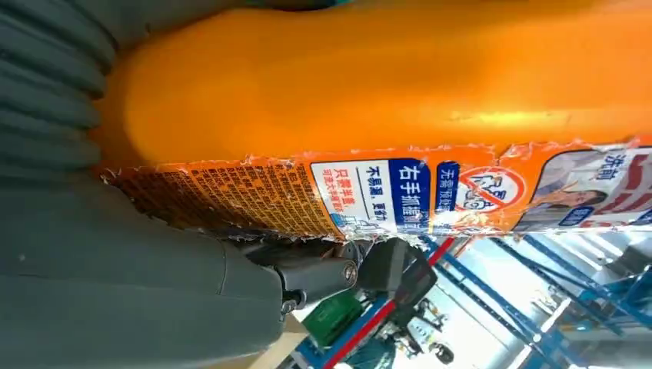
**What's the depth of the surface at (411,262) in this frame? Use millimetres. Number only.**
1980

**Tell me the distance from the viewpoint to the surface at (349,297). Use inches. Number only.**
92.8

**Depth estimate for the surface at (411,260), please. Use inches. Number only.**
78.1

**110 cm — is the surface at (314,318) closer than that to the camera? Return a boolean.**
false

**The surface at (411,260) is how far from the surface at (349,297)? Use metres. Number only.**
0.612

